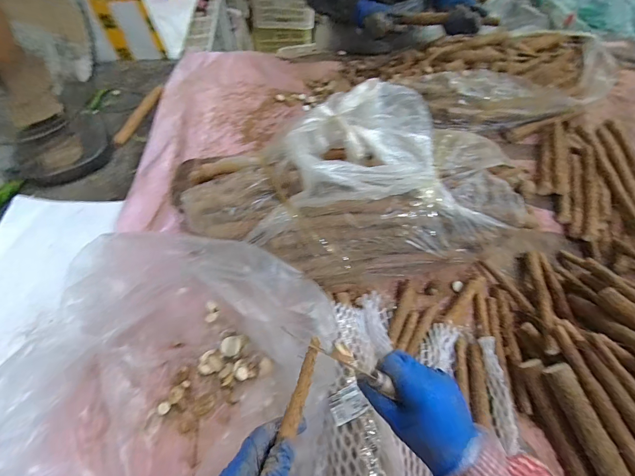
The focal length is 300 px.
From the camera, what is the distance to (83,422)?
47.5 cm

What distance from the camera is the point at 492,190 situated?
0.505 metres

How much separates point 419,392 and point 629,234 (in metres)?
0.624

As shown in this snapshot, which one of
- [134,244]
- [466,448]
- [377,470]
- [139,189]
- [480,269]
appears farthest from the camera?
[139,189]

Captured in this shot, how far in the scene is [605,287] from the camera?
1.697 feet

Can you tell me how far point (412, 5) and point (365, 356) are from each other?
3.051ft

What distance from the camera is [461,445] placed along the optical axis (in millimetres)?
284

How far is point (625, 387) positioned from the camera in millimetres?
431

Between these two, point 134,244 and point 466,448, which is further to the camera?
point 134,244

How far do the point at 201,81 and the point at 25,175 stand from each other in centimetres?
50.6

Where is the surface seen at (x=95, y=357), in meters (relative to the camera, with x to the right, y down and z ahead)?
(-0.364, 0.195, 0.494)

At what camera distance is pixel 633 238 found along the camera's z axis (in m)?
0.601

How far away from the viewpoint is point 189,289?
1.811 ft

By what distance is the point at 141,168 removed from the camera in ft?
2.455

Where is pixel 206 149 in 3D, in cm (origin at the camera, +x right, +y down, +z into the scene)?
(-28.9, -23.0, 78.5)

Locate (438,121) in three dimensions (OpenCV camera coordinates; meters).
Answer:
(0.293, -0.282, 0.729)

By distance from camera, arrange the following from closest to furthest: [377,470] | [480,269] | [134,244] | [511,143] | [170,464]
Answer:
[377,470], [170,464], [134,244], [480,269], [511,143]

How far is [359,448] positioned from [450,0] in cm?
97.5

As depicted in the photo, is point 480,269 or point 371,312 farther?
point 480,269

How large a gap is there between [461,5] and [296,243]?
2.372 ft

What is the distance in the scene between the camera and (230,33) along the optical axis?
141.6 cm

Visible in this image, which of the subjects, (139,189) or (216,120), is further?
(216,120)

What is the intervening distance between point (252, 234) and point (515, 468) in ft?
1.424
